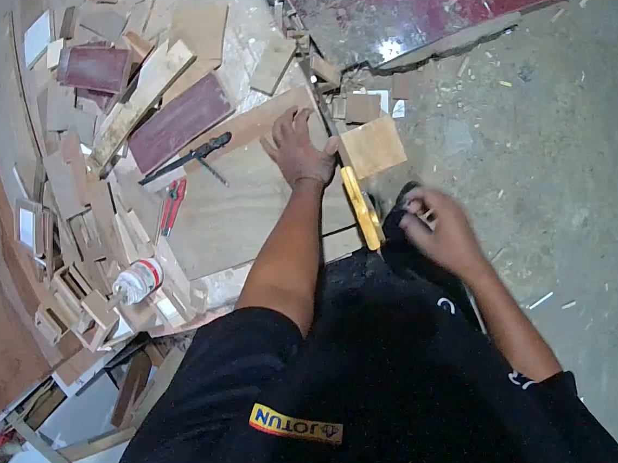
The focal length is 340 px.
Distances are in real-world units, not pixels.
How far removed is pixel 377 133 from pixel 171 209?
18.85 inches

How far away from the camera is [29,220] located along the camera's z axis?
67.9 cm

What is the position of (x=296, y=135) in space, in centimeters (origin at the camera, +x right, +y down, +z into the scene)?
(-2.3, -17.0, 57.7)

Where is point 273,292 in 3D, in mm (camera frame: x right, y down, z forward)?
(-41, 70, 378)

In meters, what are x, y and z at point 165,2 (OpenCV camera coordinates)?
(-0.339, -0.509, 0.577)

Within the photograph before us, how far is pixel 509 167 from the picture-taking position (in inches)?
47.67

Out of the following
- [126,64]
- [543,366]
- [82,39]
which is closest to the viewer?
[543,366]

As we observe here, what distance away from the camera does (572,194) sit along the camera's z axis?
3.927 feet

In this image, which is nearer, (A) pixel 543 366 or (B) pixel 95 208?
(A) pixel 543 366

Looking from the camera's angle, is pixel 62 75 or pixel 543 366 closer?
pixel 543 366

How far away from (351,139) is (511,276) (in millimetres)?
1237

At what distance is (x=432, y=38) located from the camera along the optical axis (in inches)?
40.17

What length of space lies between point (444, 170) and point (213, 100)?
0.989 metres

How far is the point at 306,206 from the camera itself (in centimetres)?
51.3

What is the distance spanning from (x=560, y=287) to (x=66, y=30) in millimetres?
2314

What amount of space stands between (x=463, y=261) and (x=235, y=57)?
1.856 ft

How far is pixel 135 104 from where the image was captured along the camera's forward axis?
0.625m

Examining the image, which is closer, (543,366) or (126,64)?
(543,366)

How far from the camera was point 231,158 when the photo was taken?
0.649 m

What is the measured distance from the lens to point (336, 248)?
716 mm

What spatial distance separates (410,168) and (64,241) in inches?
51.01

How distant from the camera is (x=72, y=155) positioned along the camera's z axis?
2.356 ft

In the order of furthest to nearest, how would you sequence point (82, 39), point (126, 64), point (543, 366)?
point (82, 39), point (126, 64), point (543, 366)
